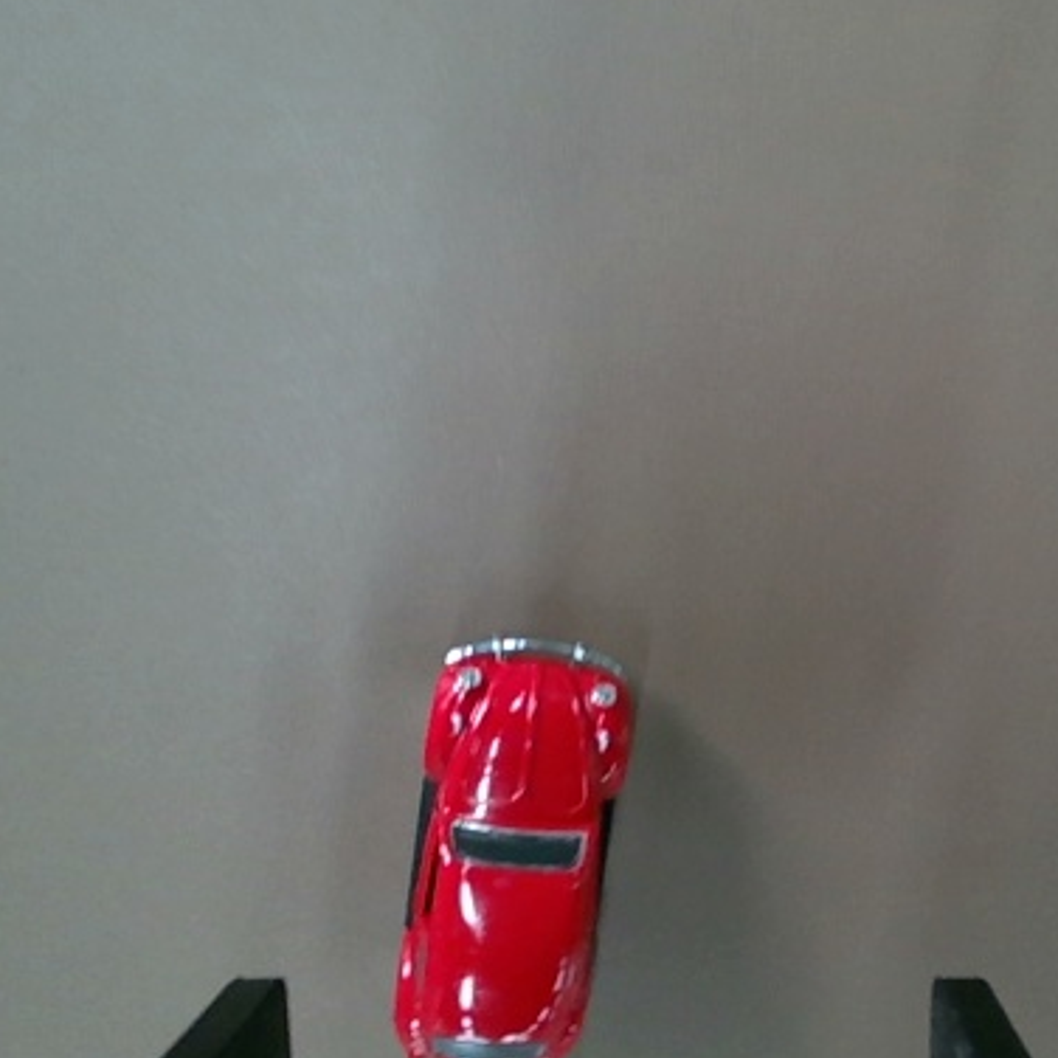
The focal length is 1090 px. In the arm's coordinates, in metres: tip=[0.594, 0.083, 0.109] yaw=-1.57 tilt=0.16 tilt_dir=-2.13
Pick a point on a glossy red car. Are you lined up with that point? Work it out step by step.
Glossy red car: pixel (533, 721)
Going straight down, the gripper lands at: (587, 802)
Error right in the picture ≈ -0.011 m
Error up in the picture ≈ 0.019 m
Picture right, in the arm's axes = (cos(yaw), sin(yaw)) = (cos(-1.57), sin(-1.57)) = (0.001, -1.000)
Picture up, in the arm's axes = (-sin(yaw), cos(yaw)) = (1.000, 0.001)
Move = error right · picture right + error up · picture up = -0.011 · (0.001, -1.000) + 0.019 · (1.000, 0.001) = (0.019, 0.011) m
Goal = tip + move = (0.594, 0.083) + (0.019, 0.011) = (0.613, 0.094) m
Length of the move = √(0.019² + 0.011²) = 0.022 m
Lined up (within 0.02 m)? 0.022 ≥ 0.02, so no
